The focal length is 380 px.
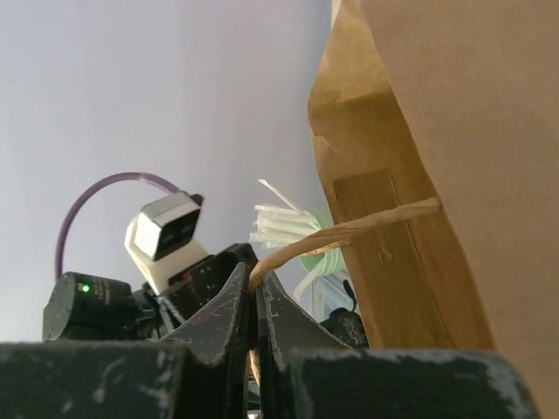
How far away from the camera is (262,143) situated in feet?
2.626

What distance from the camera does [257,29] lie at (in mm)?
734

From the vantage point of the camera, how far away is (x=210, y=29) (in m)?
0.700

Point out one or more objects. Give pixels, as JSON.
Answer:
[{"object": "twine handle", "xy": [341, 232]}, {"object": "bag", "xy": [454, 175]}]

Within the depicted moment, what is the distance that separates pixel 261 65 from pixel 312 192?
0.987 feet

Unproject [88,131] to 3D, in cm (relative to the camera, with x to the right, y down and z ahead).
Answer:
(-34.2, -14.0, 66.3)

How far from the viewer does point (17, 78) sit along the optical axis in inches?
23.61

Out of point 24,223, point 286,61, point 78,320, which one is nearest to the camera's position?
point 78,320

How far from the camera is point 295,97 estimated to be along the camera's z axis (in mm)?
803

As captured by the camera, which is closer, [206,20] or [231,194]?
[206,20]

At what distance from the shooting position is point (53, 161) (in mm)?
652

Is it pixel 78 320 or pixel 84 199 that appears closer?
pixel 78 320

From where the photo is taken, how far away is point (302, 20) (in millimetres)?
764

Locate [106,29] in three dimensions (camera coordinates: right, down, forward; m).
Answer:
(-0.296, -0.309, 0.633)

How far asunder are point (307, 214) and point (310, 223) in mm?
16

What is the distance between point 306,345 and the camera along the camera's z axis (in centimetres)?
7.4

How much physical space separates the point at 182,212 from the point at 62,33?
20.74 inches

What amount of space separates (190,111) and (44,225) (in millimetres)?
344
